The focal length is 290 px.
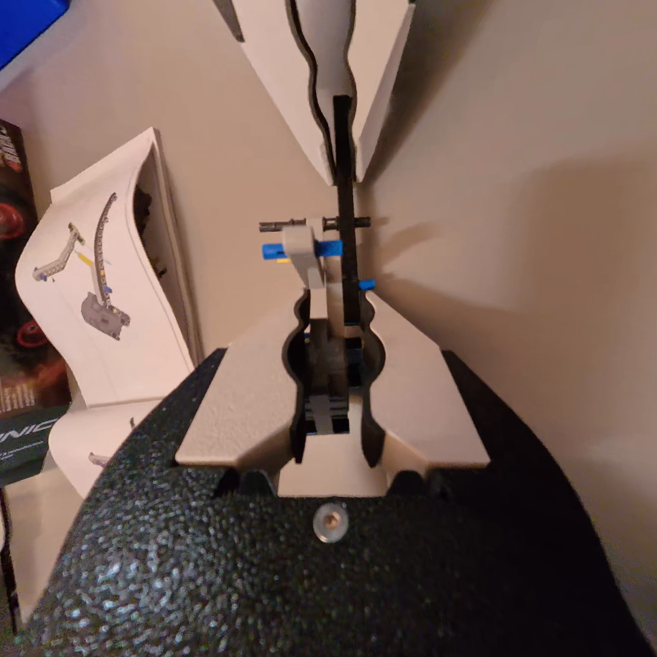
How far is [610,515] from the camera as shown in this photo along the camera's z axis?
0.130 metres

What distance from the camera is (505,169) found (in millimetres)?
138

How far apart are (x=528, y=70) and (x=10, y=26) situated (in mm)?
403

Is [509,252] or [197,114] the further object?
[197,114]

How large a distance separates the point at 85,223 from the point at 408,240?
0.216 meters

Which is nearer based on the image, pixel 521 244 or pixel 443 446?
pixel 443 446

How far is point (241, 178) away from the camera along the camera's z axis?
0.191m

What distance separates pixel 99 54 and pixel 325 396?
12.95 inches

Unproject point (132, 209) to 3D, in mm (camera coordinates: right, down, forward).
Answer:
(-124, -76, 184)

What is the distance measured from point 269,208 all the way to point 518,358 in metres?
0.165

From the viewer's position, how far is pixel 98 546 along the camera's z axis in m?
0.052

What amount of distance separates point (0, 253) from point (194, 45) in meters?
0.224

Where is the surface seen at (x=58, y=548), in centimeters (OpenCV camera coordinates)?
(-25.1, 20.4, 27.9)

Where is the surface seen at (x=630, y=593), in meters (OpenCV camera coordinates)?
(0.134, 0.117, 0.128)

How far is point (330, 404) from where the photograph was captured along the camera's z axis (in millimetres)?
118

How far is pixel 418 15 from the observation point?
0.485 ft

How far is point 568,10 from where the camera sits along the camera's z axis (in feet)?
0.412

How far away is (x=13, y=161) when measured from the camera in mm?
261

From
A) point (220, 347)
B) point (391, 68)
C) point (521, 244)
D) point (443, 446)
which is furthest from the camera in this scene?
point (220, 347)

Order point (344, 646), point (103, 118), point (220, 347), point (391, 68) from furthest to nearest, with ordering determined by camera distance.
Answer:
point (103, 118) → point (220, 347) → point (391, 68) → point (344, 646)

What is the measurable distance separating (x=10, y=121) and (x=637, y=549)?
1.800 feet

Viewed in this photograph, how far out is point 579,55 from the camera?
0.125 m

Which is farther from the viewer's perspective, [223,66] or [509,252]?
[223,66]
